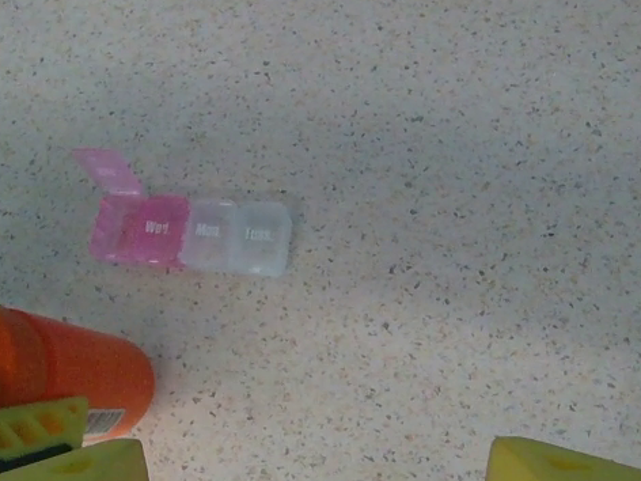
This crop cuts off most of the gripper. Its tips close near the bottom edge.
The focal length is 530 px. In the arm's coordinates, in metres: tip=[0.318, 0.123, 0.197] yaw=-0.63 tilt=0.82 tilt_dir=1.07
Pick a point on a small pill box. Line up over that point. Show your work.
Small pill box: at (204, 234)
Spot straight below the gripper: (366, 464)
Gap right in the picture ~ -0.083 m
Gap up in the picture ~ 0.120 m
Picture right, in the arm's axes = (cos(yaw), sin(yaw)) = (cos(-0.63), sin(-0.63)) = (0.808, -0.589)
Picture up, in the arm's axes = (-sin(yaw), cos(yaw)) = (0.589, 0.808)
Move = gap right * picture right + gap up * picture up = -0.083 * (0.808, -0.589) + 0.120 * (0.589, 0.808) = (0.004, 0.146) m
Target = tip + move = (0.318, 0.123) + (0.004, 0.146) = (0.322, 0.269) m
Length of the move = sqrt(0.004**2 + 0.146**2) = 0.146 m
Lined up already (within 0.02 m)? 0.146 >= 0.02, so no
